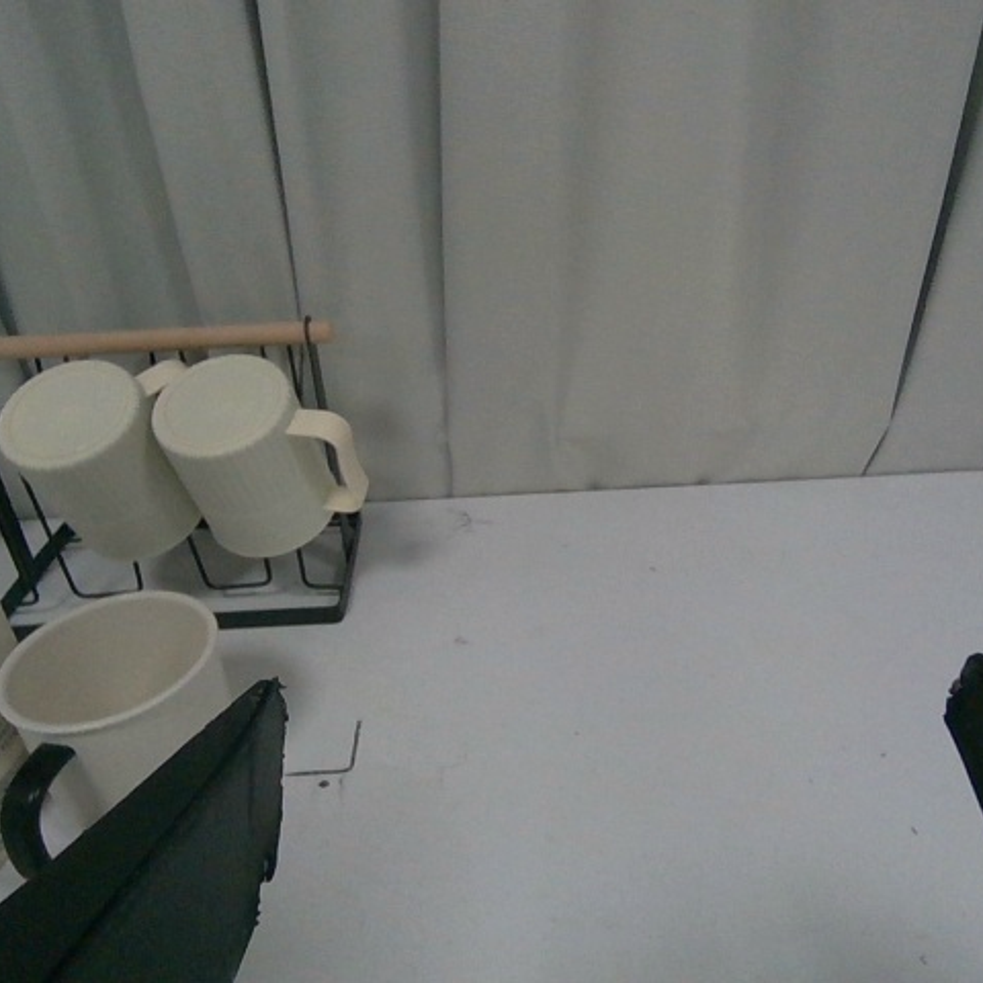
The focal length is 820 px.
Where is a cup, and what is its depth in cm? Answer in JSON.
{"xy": [238, 439], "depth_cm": 42.0}
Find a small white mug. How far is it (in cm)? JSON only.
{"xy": [119, 680], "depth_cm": 41.9}
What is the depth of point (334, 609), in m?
0.521
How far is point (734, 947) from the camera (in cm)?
33.4
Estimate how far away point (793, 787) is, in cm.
40.4
